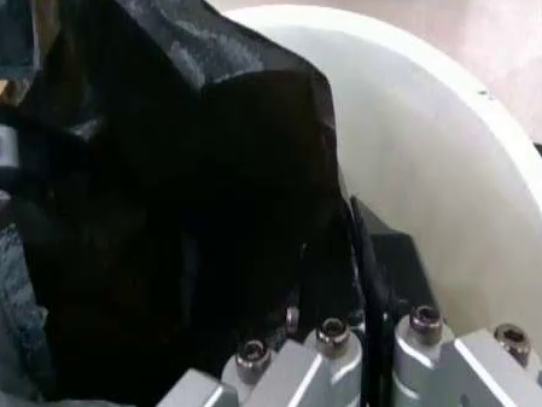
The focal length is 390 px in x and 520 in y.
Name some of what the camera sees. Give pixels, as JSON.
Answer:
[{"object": "round cream-white plastic trash bin", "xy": [471, 195]}]

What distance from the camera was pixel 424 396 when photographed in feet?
0.28

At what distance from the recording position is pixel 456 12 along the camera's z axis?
1.149ft

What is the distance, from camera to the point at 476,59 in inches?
14.47

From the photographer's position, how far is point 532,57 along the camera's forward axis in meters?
0.35

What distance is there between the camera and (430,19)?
36.3 centimetres
